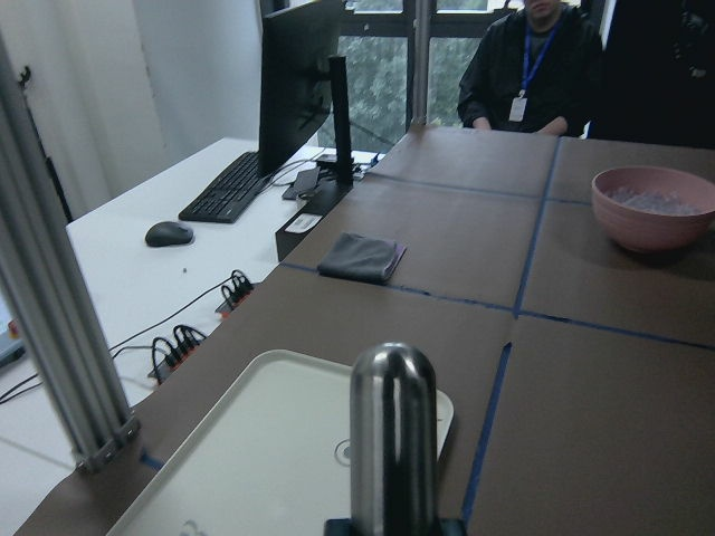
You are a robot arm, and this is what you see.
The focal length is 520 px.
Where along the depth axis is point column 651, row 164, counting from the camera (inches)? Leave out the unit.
47.5
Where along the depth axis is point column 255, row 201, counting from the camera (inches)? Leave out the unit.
53.7
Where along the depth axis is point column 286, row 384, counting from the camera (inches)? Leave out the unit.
25.7
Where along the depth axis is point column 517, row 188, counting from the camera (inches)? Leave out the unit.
44.3
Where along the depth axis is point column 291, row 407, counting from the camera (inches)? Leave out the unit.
24.4
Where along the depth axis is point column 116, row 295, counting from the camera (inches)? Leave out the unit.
40.2
